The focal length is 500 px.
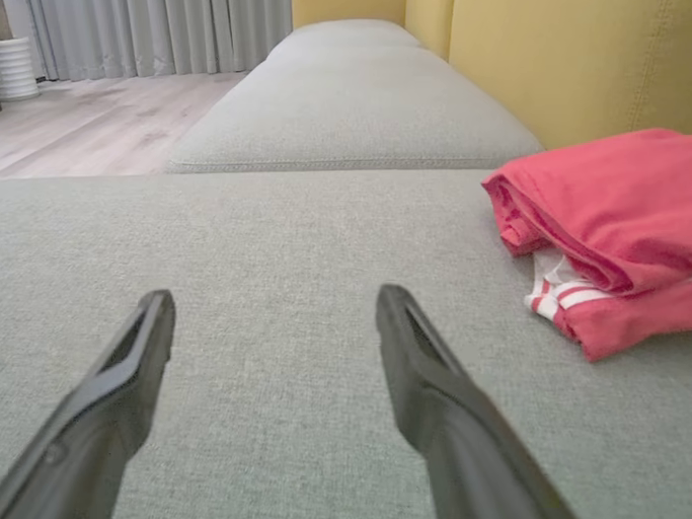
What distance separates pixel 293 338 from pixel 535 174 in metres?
0.182

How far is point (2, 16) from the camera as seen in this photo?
9.345ft

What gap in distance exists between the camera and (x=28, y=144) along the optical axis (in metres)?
2.023

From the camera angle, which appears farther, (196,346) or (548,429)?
(196,346)

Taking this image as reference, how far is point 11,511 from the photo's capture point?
5.3 centimetres

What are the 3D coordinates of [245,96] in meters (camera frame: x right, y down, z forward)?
(-0.190, -0.308, 0.932)

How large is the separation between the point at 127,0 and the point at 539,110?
359.8cm

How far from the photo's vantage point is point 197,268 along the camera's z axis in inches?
12.14

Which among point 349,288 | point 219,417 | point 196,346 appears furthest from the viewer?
point 349,288

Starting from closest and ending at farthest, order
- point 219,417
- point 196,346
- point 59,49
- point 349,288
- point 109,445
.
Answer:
point 109,445, point 219,417, point 196,346, point 349,288, point 59,49

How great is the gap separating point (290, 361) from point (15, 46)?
3.566 metres

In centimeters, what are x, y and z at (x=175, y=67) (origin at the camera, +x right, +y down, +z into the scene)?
(-128.5, -145.8, 364.5)

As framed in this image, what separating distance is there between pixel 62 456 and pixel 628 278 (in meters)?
0.254

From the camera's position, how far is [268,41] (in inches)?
140.89

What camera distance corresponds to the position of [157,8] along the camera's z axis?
3.452 meters

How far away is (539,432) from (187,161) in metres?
0.587

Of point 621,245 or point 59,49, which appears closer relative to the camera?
point 621,245

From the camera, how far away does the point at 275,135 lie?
0.706 meters

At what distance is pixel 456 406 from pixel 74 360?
0.223 metres

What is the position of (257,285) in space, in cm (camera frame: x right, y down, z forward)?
(-5.2, 1.5, 29.2)

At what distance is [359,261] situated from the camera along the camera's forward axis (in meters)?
0.317

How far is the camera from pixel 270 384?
229 millimetres

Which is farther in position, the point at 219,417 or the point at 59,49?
the point at 59,49
